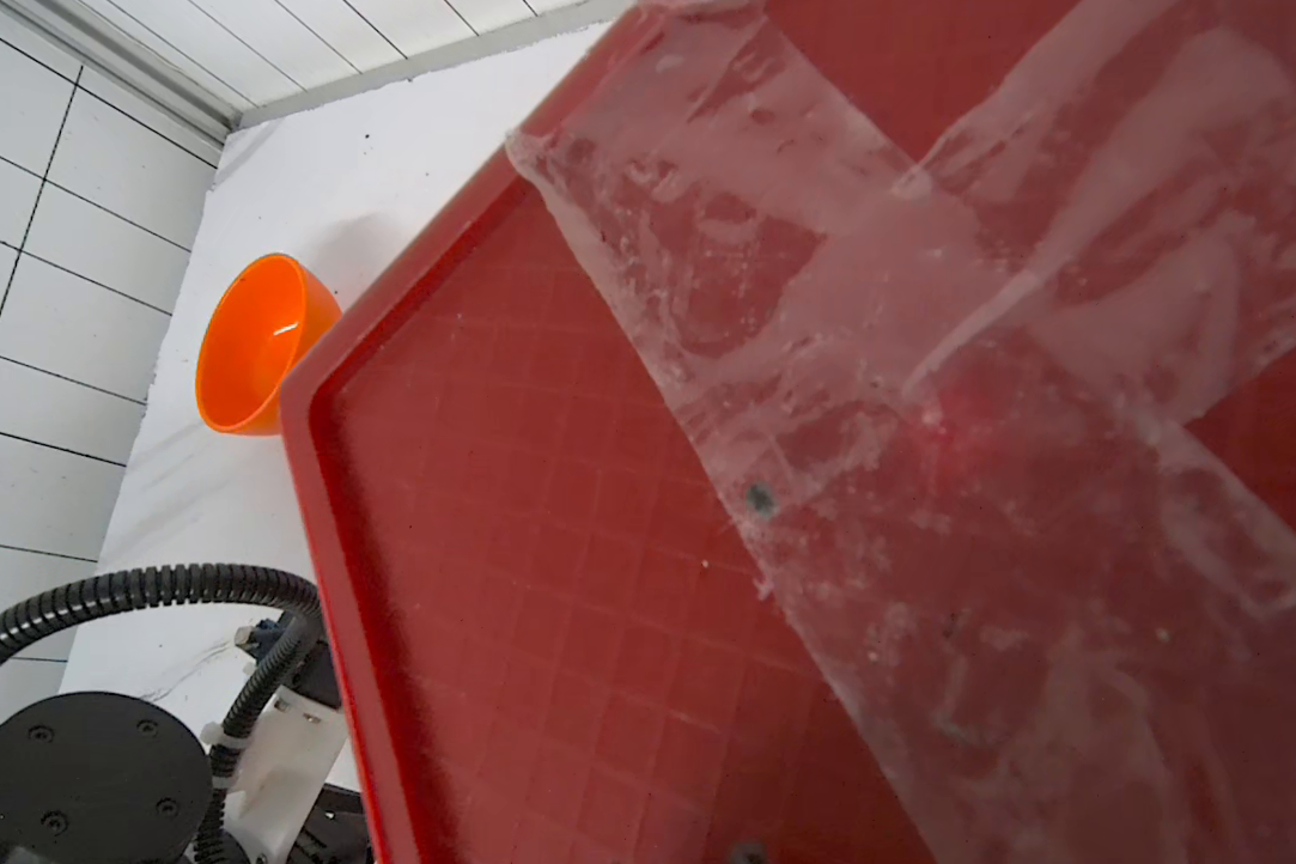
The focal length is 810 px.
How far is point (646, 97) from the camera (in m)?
0.142
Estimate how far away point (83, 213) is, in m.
0.669
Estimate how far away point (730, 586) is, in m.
0.112
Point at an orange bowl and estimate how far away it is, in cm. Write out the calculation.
Position in the image: (275, 312)
Edges: (215, 428), (302, 267)
Size in pixels = sqrt((302 - 215)^2 + (428 - 267)^2) = 183 px
Actual size ≈ 11.0 cm
Depth = focal length * actual size / size in pixels = 810 * 11.0 / 183 = 48.7 cm
